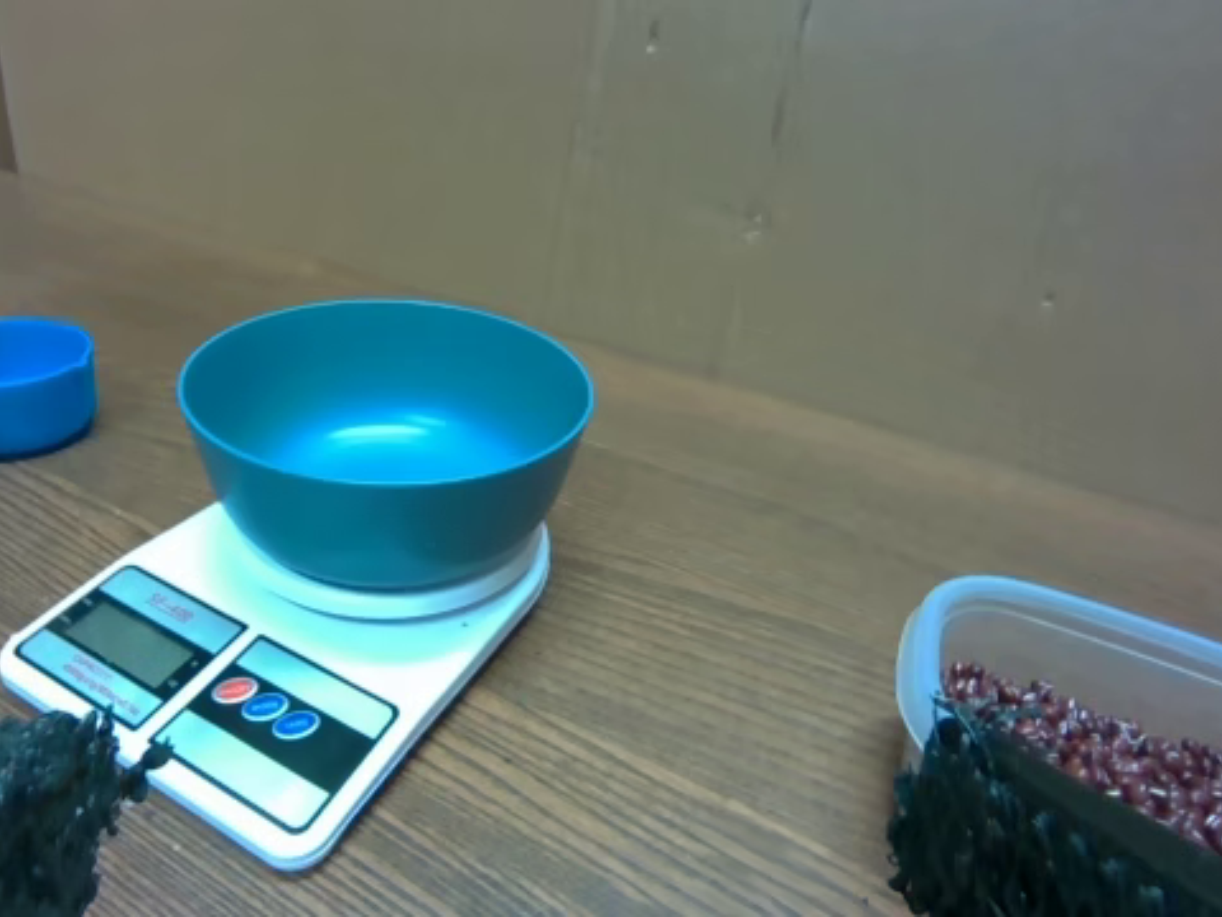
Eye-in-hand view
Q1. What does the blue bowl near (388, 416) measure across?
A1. 13.5 centimeters wide.

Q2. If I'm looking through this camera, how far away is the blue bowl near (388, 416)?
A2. It's 42.0 centimeters away.

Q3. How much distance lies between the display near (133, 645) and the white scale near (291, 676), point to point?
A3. They're about 6.3 centimeters apart.

